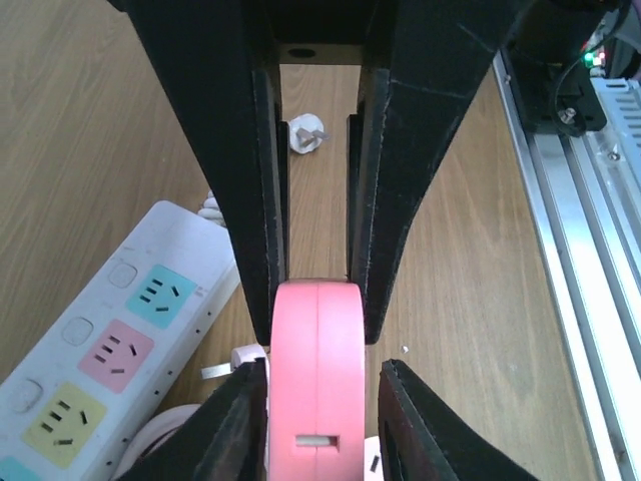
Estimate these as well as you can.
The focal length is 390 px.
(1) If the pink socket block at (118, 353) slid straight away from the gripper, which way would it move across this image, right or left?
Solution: left
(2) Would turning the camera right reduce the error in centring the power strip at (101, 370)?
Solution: no
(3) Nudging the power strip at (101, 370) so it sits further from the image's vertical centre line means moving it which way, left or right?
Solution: left
